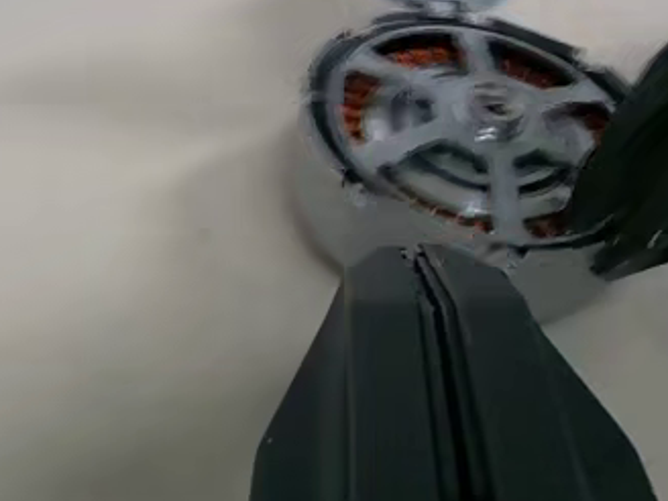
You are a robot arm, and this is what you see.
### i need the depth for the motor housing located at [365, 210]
~16.5 centimeters.

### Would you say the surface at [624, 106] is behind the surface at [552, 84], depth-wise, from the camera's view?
No.

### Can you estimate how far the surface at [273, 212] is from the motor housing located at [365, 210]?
~4.9 centimeters.

